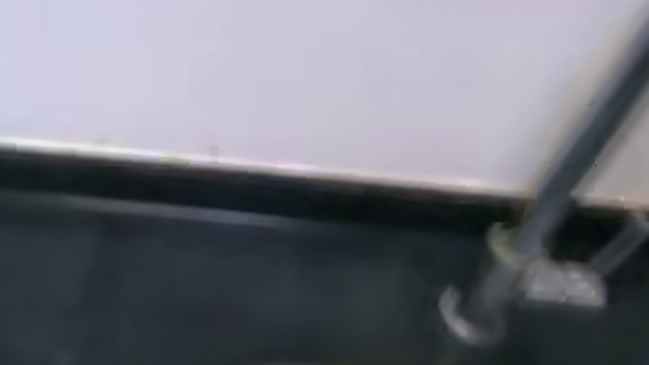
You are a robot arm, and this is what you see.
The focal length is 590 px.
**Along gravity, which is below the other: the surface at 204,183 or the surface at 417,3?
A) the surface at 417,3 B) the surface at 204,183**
B) the surface at 204,183

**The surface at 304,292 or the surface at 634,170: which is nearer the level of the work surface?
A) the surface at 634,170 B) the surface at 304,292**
B) the surface at 304,292

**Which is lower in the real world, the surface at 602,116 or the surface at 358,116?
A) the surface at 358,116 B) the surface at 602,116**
A) the surface at 358,116

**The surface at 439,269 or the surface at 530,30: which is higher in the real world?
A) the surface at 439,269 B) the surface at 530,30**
B) the surface at 530,30

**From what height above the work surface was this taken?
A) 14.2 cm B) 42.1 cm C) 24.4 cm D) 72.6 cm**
B) 42.1 cm

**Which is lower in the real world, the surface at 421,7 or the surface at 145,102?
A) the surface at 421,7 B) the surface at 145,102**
B) the surface at 145,102

